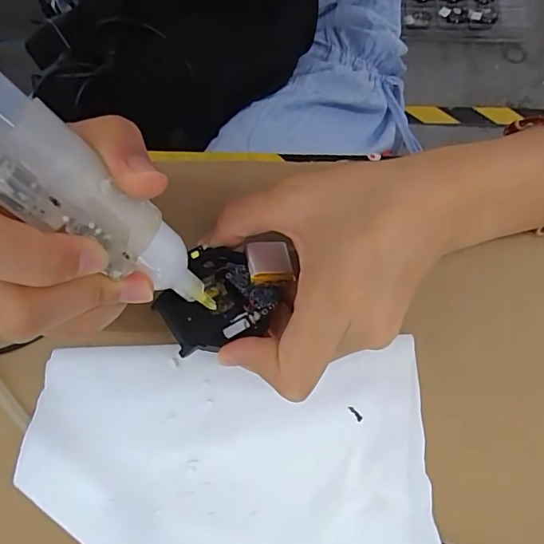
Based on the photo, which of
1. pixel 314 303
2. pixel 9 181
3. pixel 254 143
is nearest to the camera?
pixel 9 181

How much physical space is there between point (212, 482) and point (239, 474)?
0.043ft

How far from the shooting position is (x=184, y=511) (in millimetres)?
224

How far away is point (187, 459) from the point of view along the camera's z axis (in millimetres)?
231

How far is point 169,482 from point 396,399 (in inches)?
4.53

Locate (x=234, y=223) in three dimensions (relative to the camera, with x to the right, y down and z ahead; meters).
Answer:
(-0.016, -0.021, 0.214)

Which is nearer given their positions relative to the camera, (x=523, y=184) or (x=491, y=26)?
(x=523, y=184)

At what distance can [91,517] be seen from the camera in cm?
21.8

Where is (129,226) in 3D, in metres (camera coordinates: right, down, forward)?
(-0.048, -0.015, 0.163)

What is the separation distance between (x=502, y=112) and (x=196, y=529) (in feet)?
3.462

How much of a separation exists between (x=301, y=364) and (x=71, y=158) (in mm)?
103

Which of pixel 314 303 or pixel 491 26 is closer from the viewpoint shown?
pixel 314 303

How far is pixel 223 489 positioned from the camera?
0.228 meters

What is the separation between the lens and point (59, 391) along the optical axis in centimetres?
23.0

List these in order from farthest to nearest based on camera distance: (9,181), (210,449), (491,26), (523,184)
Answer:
(491,26) > (210,449) > (523,184) > (9,181)

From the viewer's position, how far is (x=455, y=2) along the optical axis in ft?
3.500

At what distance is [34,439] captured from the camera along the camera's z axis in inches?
8.81

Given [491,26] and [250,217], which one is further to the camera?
[491,26]

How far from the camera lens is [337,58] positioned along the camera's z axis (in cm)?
41.1

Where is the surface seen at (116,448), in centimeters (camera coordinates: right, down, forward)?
(-7.3, 8.3, 22.6)

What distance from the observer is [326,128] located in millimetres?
384

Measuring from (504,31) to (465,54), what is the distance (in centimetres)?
10.6

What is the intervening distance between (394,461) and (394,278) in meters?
0.096
